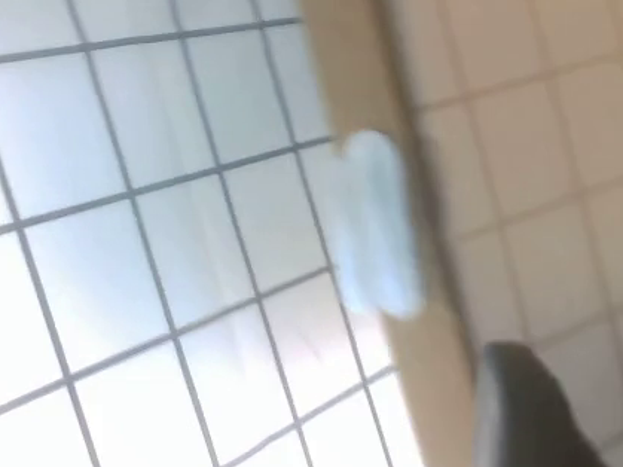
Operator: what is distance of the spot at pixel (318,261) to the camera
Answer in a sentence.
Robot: It's 35.0cm away.
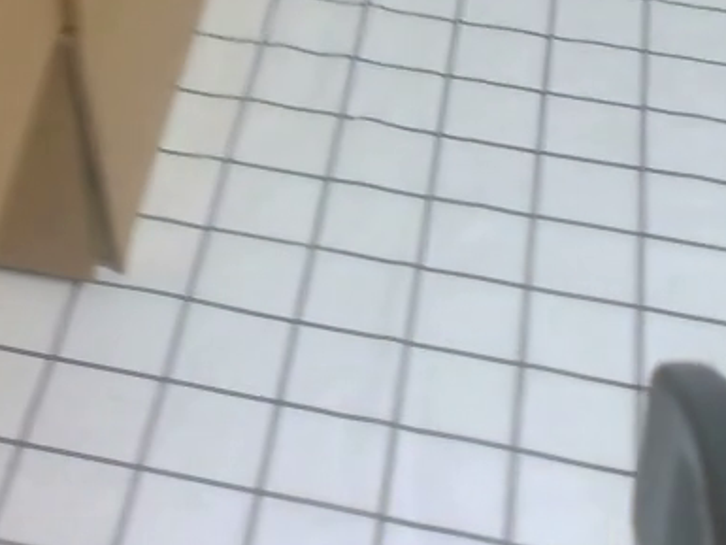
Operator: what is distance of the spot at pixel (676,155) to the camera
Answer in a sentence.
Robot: It's 54.9cm away.
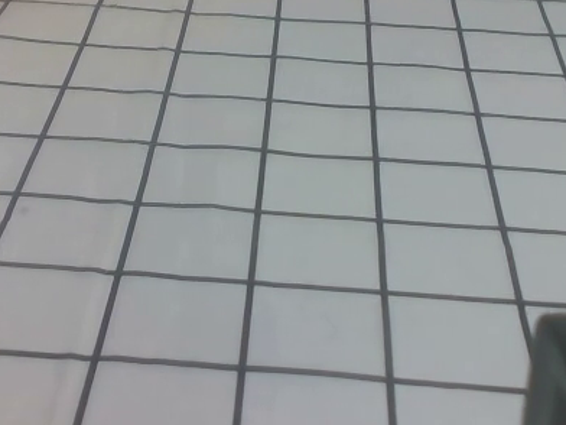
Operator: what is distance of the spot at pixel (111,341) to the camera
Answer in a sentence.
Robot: It's 28.7cm away.
